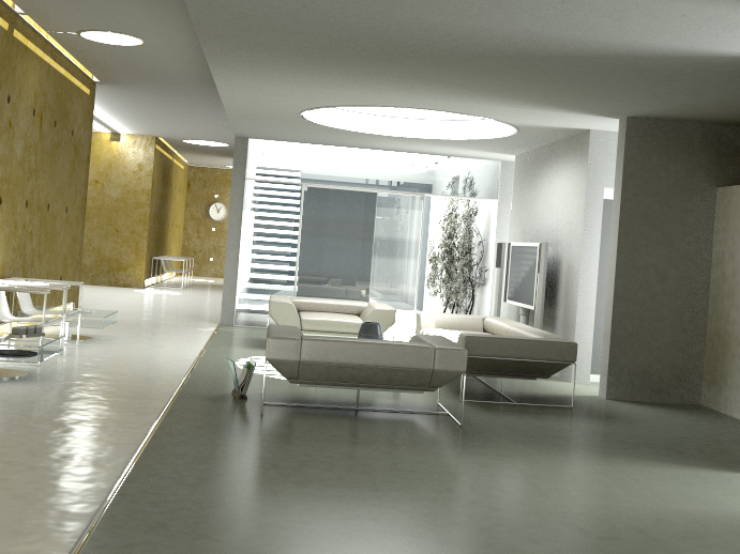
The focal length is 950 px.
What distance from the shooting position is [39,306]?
11.0 meters

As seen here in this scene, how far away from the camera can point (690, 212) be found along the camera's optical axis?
29.7 ft

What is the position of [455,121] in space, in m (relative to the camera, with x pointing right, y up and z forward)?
(1.07, 1.94, 11.74)

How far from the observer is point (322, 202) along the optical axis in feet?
44.8

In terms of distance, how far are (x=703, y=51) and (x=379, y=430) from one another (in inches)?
131

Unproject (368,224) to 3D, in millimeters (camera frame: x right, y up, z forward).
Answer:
(-14, 770, 13744)

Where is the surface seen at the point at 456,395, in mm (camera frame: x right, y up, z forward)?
(781, -1062, 8579)

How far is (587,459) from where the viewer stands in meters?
6.21

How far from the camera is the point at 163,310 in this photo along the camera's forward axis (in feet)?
50.2

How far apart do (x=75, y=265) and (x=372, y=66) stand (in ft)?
23.6

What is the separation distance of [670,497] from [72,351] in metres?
6.32

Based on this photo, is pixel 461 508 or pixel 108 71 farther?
pixel 108 71

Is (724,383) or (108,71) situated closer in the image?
(724,383)

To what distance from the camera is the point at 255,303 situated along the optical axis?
1366cm

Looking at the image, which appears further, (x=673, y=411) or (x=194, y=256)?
(x=194, y=256)

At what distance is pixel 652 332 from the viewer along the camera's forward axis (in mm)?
9052

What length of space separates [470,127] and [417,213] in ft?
8.02

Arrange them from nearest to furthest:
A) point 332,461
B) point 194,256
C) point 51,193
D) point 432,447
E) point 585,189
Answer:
point 332,461, point 432,447, point 585,189, point 51,193, point 194,256

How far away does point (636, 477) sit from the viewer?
578 cm

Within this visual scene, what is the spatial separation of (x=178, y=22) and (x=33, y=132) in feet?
7.72

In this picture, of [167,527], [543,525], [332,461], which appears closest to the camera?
[167,527]

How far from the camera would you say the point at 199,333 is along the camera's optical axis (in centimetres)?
1226

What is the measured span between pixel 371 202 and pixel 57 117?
14.8ft
